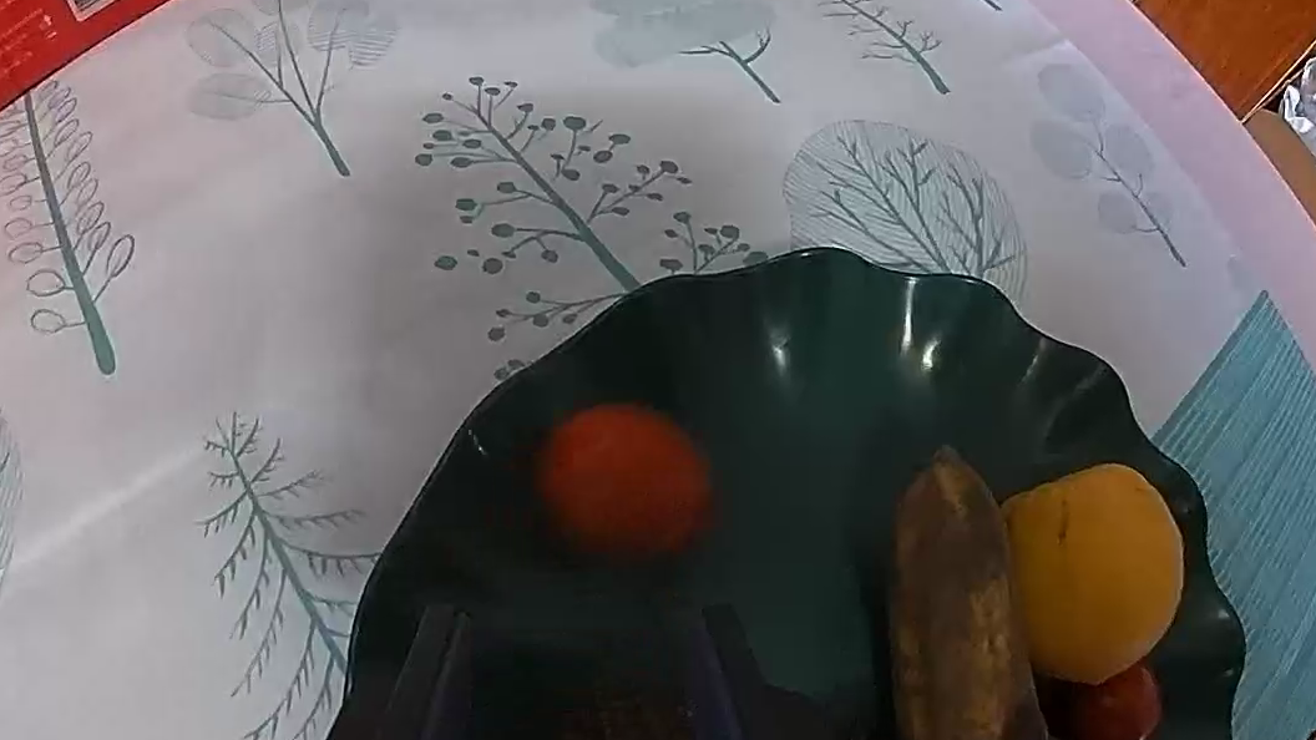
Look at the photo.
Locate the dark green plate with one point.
(824, 329)

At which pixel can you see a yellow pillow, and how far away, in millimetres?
not in frame

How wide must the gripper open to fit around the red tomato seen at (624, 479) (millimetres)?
37

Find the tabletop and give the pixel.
(201, 217)

